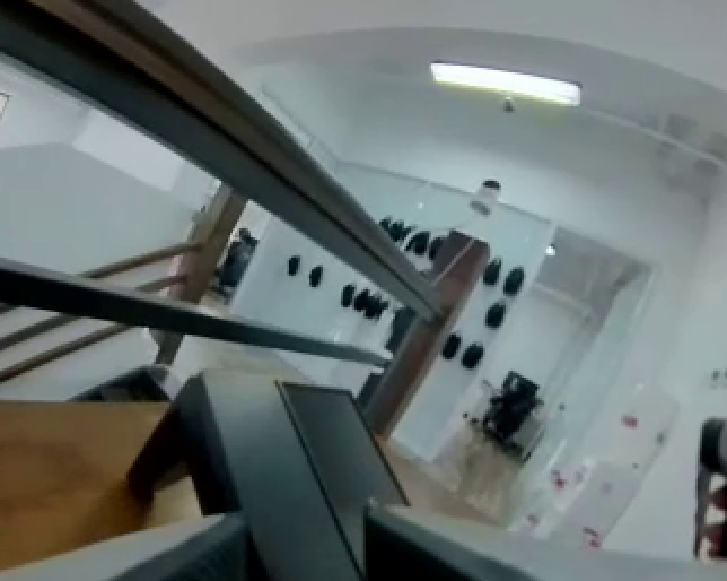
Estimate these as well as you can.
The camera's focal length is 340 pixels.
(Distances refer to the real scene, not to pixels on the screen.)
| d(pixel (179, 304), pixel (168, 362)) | 1.82 m. |
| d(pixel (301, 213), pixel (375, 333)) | 3.07 m. |
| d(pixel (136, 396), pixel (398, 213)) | 3.01 m. |
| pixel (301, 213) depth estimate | 0.44 m. |
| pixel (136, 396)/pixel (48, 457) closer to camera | Pixel (48, 457). |
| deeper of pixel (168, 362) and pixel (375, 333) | Pixel (375, 333). |
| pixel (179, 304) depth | 0.36 m. |
